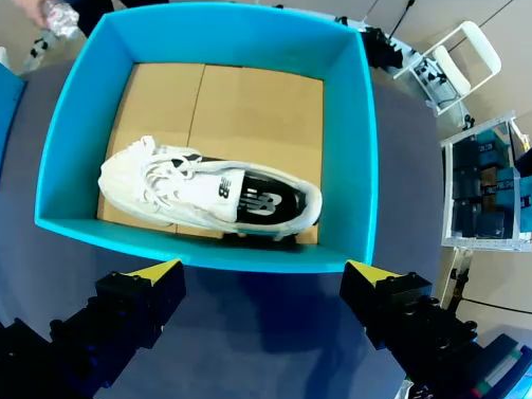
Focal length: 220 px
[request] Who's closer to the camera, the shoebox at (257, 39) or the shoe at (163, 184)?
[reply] the shoe
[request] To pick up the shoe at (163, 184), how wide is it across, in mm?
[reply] approximately 70 mm
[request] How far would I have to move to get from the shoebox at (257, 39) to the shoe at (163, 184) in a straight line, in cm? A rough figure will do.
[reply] approximately 24 cm
